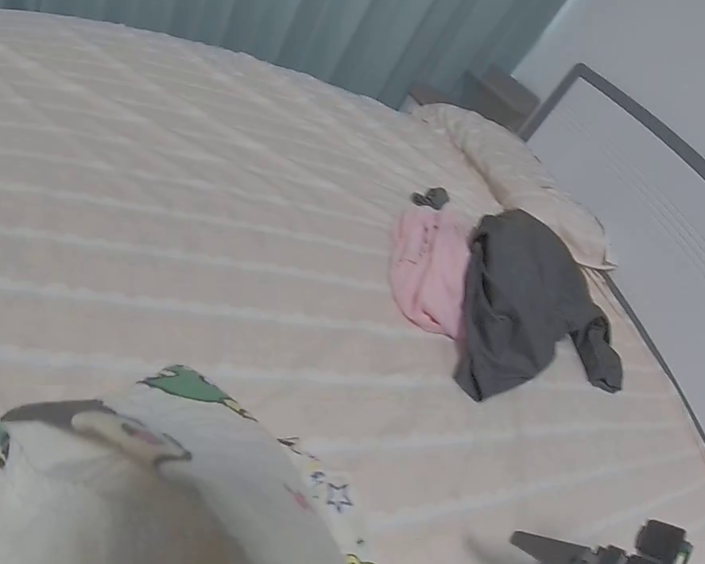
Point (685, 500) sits 24.2 in from the camera.
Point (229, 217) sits 21.2 in from the camera.
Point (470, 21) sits 59.1 in from the camera.
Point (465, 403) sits 19.6 in from the camera.
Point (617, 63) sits 47.9 in from the camera.
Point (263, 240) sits 21.2 in from the camera.
